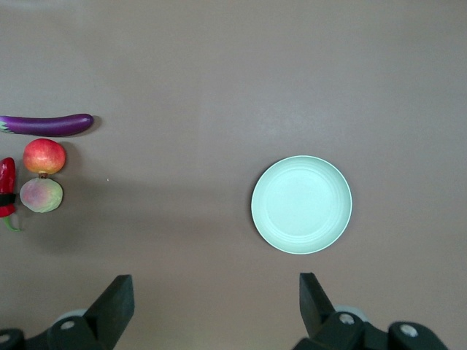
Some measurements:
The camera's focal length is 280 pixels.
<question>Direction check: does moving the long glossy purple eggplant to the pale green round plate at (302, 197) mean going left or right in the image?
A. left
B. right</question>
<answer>B. right</answer>
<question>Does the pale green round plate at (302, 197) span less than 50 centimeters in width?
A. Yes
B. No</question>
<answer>A. Yes</answer>
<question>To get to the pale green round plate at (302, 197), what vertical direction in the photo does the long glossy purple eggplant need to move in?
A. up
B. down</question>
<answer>B. down</answer>
